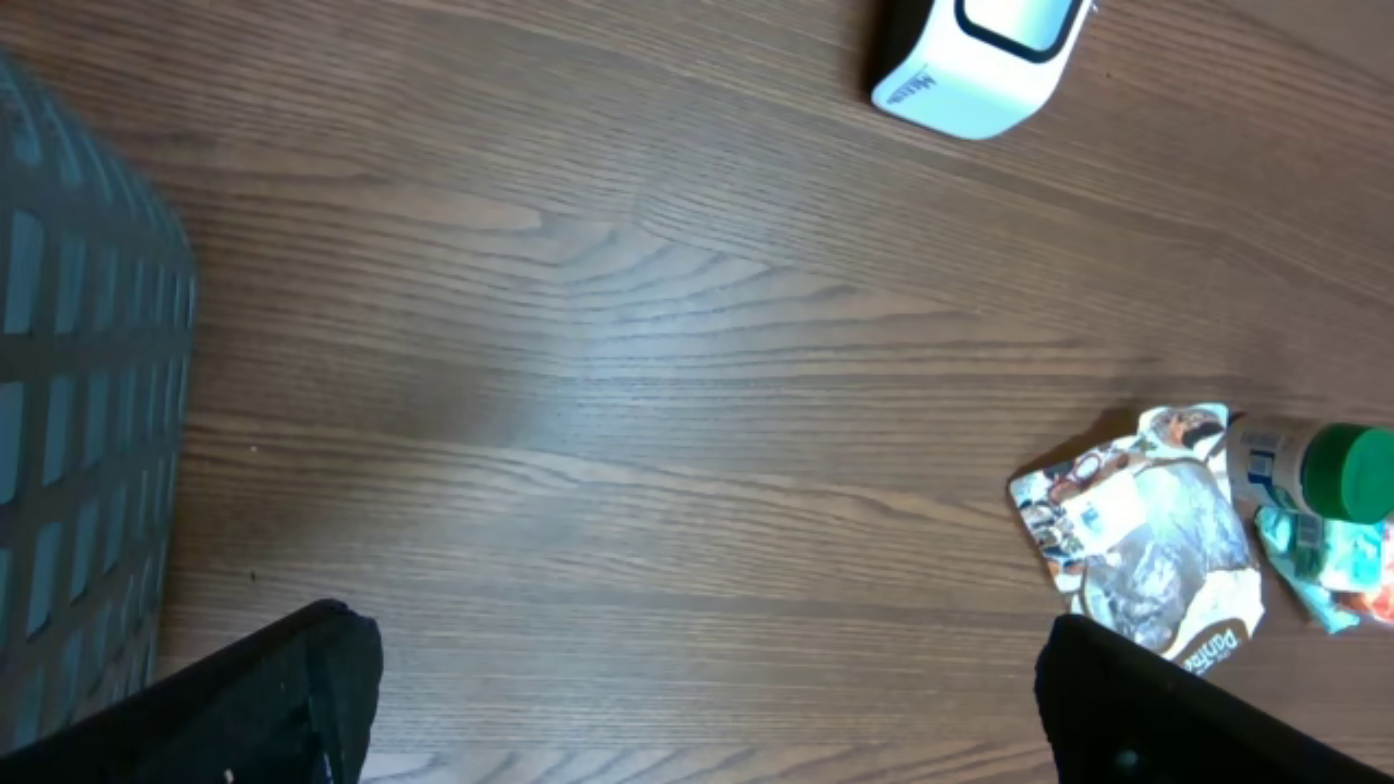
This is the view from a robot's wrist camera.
**Question:** Estimate the camera-relative 3D coordinates of the green lid. Units: millimetres. Axes: x right, y up, z backward.
**Answer:** (419, -46, -453)

